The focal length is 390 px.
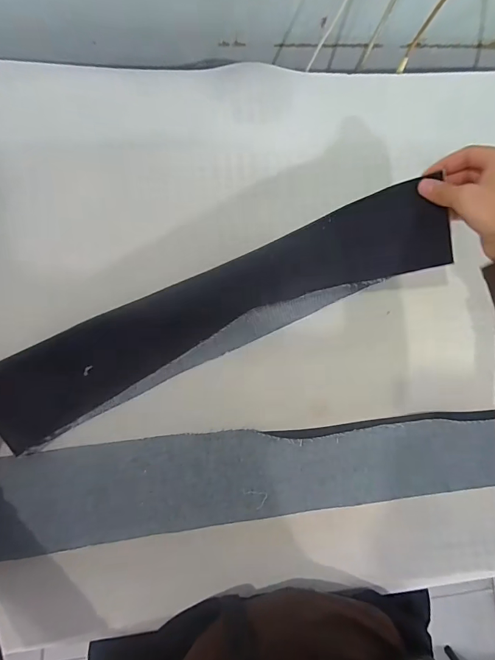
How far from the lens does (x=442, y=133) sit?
0.605m

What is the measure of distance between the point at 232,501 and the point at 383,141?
0.568 meters

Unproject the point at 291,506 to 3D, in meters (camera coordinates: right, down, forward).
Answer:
(0.061, 0.241, 0.521)

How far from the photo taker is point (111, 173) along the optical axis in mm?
535

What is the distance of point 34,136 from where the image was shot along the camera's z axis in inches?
20.50

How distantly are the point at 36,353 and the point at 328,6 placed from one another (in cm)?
67.2

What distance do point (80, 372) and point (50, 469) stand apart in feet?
0.422

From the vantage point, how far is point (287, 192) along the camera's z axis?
1.919ft

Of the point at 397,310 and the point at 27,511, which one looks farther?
the point at 397,310

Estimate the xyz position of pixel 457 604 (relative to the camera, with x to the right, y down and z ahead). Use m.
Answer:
(0.719, 0.941, 1.281)

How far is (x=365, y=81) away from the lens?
594mm

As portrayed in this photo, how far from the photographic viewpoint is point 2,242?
0.532 m

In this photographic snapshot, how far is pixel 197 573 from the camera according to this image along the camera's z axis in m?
0.522

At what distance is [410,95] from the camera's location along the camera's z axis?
1.964ft

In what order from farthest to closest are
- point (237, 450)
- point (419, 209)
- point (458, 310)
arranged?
1. point (458, 310)
2. point (237, 450)
3. point (419, 209)

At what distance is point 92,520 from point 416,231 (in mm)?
544

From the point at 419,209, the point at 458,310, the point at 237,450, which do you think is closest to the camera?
the point at 419,209

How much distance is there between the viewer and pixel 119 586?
0.494 metres

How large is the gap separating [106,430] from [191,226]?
0.308 meters

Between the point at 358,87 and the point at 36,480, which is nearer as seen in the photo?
the point at 36,480

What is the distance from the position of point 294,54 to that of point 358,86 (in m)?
0.188

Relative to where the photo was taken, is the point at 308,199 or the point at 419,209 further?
the point at 308,199

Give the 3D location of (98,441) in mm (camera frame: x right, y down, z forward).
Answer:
(-193, 145, 505)
